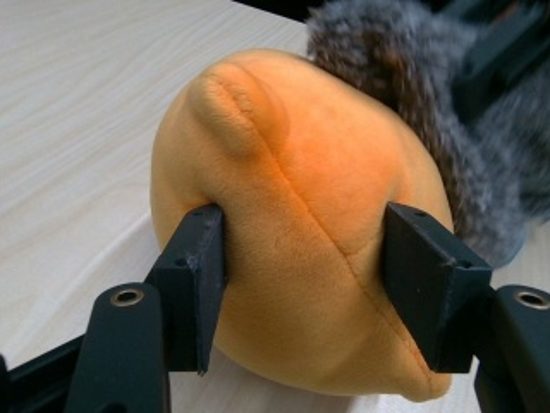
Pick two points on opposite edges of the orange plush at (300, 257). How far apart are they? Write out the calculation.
Actual size ~ 8.9 cm
Opposite edges: (299, 386), (303, 59)
Size in pixels = sqrt((303 - 299)**2 + (386 - 59)**2) = 327 px
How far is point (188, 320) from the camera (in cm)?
7.0
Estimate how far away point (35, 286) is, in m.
0.173
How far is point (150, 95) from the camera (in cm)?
29.8
